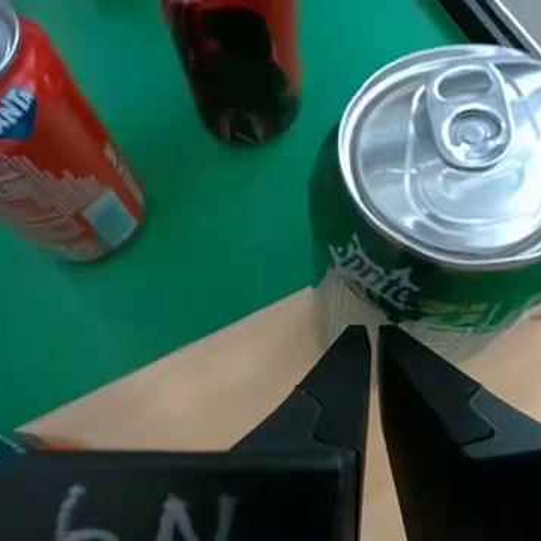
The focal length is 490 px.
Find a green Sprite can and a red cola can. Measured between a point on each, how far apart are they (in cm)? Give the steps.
Green Sprite can: pixel (460, 164), depth ≈ 9.2 cm
Red cola can: pixel (236, 35), depth ≈ 21.4 cm
Difference in the image plane ≈ 10.7 cm
Depth difference = 21.4 - 9.2 = 12.2 cm
Distance = sqrt(difference in the image plane^2 + depth difference^2) = sqrt(10.7^2 + 12.2^2) = 16.2 cm
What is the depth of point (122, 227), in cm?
25.0
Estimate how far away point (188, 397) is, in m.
0.20
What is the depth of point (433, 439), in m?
0.07
